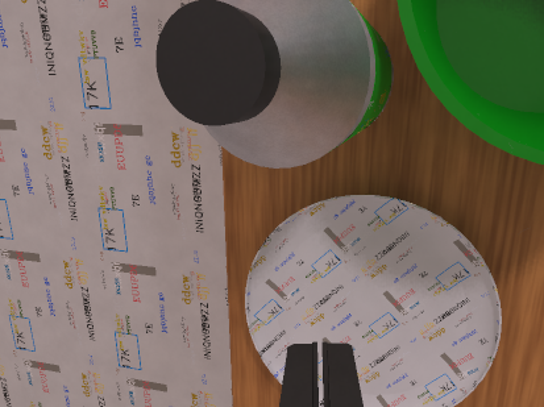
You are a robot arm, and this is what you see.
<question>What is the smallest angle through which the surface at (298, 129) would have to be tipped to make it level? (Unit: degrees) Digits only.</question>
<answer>58</answer>
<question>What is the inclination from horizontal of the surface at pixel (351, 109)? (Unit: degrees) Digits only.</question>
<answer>59</answer>
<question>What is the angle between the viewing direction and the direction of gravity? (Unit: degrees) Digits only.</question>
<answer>23</answer>
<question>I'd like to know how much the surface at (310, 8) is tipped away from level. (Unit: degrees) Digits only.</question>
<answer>58</answer>
